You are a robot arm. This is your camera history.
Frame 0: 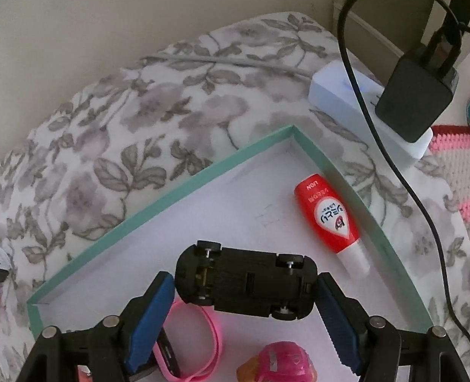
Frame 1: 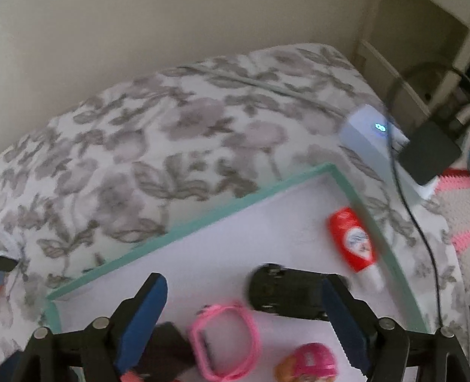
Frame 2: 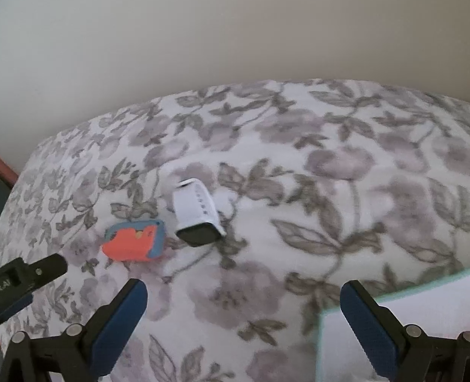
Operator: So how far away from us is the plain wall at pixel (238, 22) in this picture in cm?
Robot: 28.1 cm
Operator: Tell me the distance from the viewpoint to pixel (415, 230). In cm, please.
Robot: 15.1 cm
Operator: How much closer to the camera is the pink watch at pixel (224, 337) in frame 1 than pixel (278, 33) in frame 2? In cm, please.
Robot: 13.4 cm
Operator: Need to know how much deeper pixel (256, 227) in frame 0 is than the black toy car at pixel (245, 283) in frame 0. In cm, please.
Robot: 6.0 cm
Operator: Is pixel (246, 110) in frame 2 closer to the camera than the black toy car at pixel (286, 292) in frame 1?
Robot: no
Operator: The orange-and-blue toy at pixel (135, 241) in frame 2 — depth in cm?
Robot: 20.3 cm
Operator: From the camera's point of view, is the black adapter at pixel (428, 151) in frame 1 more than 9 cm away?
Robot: yes
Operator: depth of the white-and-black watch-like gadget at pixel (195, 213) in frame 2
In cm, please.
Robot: 16.5 cm
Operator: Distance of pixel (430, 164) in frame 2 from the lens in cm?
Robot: 17.7 cm
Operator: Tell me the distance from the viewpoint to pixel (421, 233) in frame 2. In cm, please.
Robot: 14.8 cm
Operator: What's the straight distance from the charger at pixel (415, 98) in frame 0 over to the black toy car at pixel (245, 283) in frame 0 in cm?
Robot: 15.3 cm
